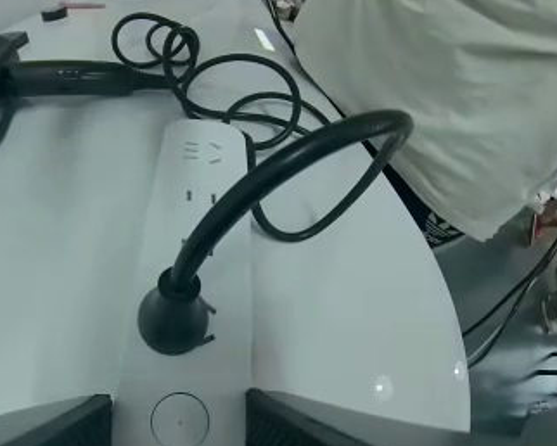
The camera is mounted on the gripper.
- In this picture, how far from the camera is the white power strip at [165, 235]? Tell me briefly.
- The white power strip at [165, 235] lies at roughly 10.7cm from the camera.
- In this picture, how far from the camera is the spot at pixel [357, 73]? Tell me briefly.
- The spot at pixel [357, 73] lies at roughly 31.0cm from the camera.
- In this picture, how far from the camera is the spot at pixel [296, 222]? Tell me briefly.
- The spot at pixel [296, 222] lies at roughly 18.7cm from the camera.
